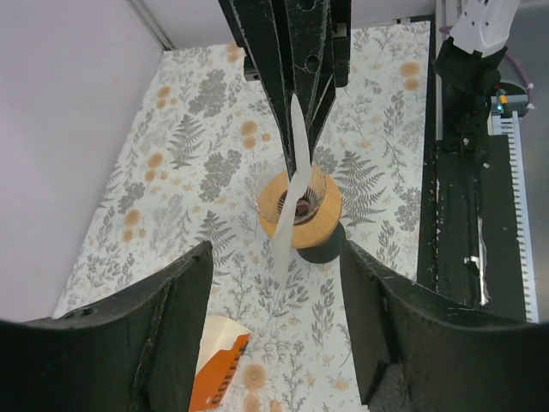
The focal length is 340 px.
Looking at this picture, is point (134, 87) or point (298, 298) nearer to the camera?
point (298, 298)

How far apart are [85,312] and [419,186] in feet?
1.906

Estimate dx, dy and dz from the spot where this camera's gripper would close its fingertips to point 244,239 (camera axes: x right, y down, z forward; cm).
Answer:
(-6.6, 4.3, 49.1)

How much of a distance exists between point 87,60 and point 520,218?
0.912 m

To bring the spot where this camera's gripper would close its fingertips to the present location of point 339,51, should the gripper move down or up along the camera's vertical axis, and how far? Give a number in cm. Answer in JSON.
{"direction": "up", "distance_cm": 12.2}

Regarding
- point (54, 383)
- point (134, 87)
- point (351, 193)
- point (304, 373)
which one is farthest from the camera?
point (134, 87)

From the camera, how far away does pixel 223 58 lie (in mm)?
871

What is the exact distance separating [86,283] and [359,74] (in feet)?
2.414

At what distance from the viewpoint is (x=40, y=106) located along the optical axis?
66.6 centimetres

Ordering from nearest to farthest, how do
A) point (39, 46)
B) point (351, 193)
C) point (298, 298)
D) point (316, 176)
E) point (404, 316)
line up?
point (404, 316) → point (316, 176) → point (298, 298) → point (351, 193) → point (39, 46)

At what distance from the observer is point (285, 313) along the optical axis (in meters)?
0.561

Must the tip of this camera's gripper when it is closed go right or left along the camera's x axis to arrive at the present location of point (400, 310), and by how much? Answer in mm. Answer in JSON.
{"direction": "right", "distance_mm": 30}

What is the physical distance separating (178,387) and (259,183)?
1.916 ft

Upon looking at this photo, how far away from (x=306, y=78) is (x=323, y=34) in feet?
0.083

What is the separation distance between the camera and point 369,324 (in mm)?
103

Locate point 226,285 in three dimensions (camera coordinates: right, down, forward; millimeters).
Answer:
(-96, 143, 613)

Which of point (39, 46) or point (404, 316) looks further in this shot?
point (39, 46)

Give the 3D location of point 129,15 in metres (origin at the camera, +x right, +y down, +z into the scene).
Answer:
(-0.388, -0.495, 0.863)

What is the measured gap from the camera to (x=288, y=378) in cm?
51.9

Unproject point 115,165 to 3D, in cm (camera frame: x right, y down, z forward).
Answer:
(-40.8, -10.4, 83.1)

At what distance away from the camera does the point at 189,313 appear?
11.2cm

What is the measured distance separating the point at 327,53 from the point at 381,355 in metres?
0.186

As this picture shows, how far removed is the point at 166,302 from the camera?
9.0 cm

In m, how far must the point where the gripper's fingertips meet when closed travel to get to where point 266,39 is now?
0.118

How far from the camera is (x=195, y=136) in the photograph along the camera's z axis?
78.8 cm

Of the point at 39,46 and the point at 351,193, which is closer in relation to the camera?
the point at 351,193

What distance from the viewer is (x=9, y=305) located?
0.628m
